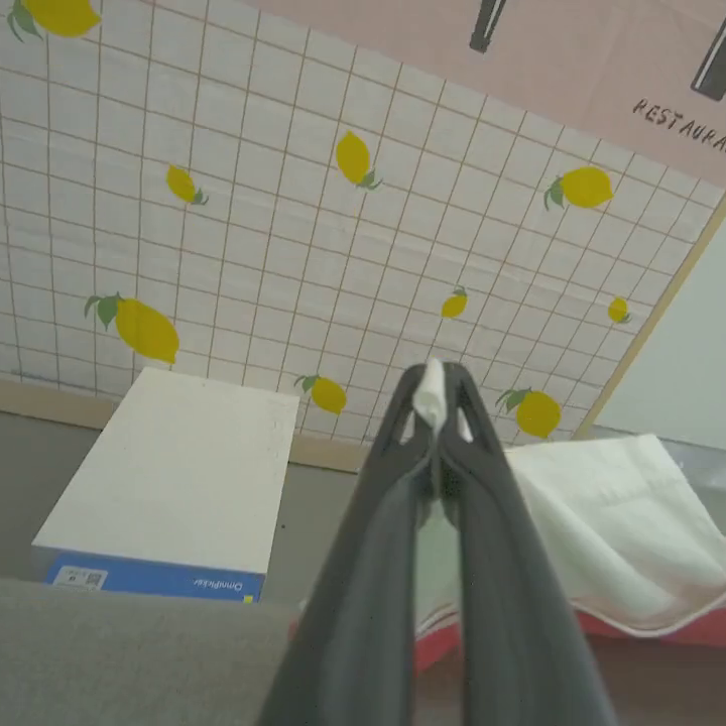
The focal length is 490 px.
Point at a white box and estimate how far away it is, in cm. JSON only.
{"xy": [176, 475], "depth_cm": 57.4}
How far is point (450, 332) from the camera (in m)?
0.709
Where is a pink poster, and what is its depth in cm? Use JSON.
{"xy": [629, 59], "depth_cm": 54.0}
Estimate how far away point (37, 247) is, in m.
0.592
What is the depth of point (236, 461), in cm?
61.7
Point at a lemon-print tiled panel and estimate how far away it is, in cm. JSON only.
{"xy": [227, 233], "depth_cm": 60.3}
